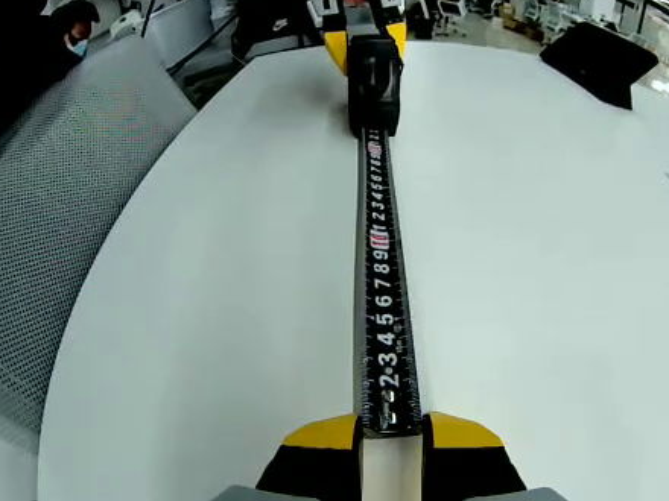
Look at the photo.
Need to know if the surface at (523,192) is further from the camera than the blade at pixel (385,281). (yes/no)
yes

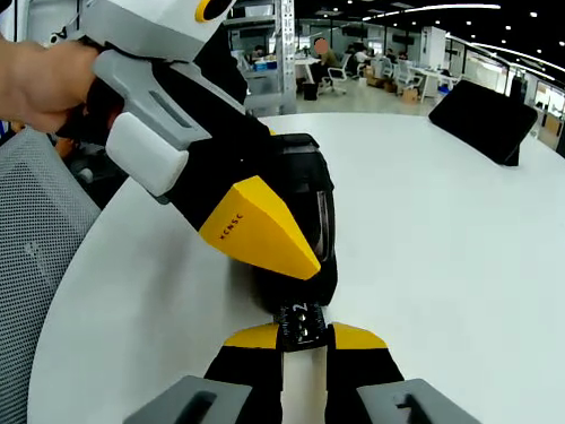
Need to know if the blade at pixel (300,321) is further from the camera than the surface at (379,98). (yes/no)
no

